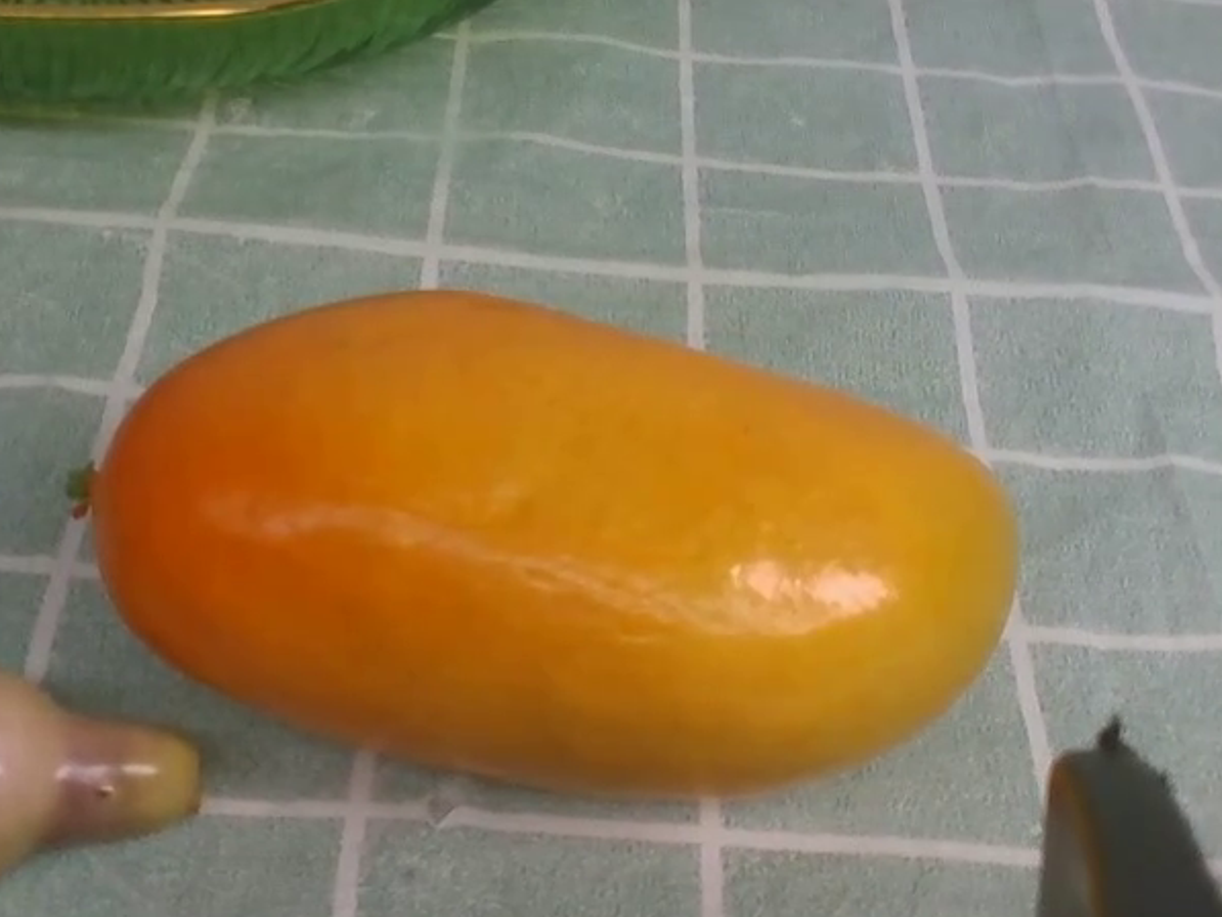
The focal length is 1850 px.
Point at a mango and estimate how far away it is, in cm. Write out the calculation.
Location: (531, 545)
Endpoints: (114, 434), (979, 673)
Size in pixels = √((979 − 114)² + (673 − 434)²) = 897 px
True size ≈ 11.1 cm
Depth = focal length × true size ÷ size in pixels = 1850 × 11.1 ÷ 897 = 22.9 cm
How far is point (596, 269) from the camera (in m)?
0.334
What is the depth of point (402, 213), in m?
0.340
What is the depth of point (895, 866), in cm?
24.7
